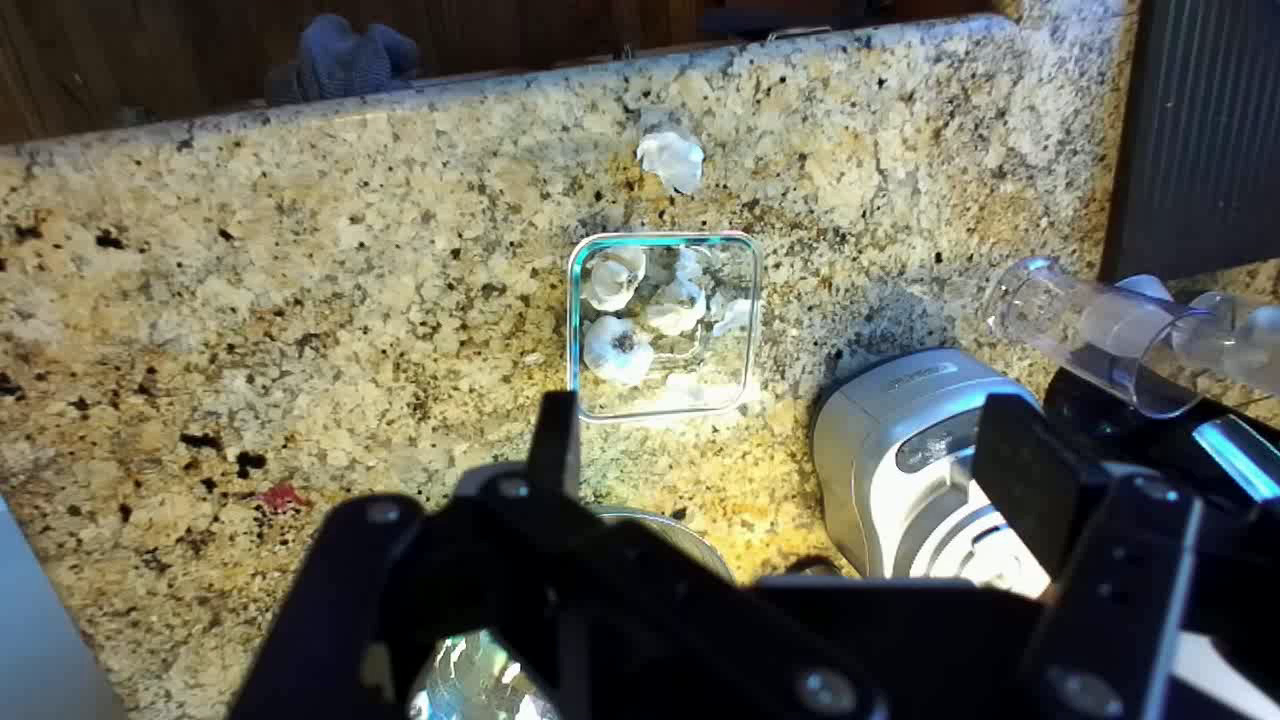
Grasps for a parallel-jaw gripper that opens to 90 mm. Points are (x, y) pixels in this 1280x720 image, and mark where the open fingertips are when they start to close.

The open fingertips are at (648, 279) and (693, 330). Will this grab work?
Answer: Yes

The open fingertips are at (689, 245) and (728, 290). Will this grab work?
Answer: No

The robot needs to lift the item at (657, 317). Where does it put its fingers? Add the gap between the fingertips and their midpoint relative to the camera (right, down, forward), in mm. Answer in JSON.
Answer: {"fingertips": [[645, 272], [702, 330]], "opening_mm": 82, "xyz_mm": [27, -54, 666]}

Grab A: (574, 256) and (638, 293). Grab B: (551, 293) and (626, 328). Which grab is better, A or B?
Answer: A

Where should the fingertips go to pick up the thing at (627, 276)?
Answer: [[573, 274], [652, 266]]

